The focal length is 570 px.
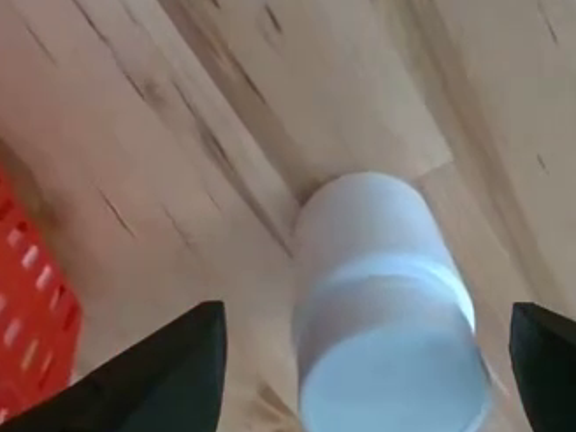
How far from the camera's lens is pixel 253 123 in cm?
15.4

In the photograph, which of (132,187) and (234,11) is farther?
(132,187)

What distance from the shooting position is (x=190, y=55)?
14.7 cm

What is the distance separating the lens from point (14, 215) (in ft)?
0.518

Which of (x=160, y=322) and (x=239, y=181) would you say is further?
(x=160, y=322)

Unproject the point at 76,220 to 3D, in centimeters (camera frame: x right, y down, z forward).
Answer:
(-6.0, 0.1, 16.7)

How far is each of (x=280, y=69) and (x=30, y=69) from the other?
0.064m

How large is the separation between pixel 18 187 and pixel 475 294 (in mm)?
138

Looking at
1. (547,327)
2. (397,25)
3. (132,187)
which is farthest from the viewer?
(132,187)

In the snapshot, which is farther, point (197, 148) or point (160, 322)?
point (160, 322)

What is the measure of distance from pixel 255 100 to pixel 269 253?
0.045 metres

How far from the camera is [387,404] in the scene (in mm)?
102

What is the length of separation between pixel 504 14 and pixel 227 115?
2.96 inches

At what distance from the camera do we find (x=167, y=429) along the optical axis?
0.247ft

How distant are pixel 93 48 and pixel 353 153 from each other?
0.072 metres

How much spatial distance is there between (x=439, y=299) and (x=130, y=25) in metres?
0.100

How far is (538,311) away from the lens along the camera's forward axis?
0.320 feet

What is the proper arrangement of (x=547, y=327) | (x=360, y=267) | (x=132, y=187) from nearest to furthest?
(x=547, y=327), (x=360, y=267), (x=132, y=187)

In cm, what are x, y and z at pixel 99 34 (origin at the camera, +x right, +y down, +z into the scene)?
(-4.7, -4.5, 14.6)

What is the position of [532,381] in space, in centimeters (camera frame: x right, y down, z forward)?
(4.2, 2.8, 9.3)

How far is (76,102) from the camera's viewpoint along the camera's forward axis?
153 millimetres

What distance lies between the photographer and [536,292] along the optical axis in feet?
0.566

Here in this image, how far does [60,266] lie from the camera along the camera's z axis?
17.3 centimetres
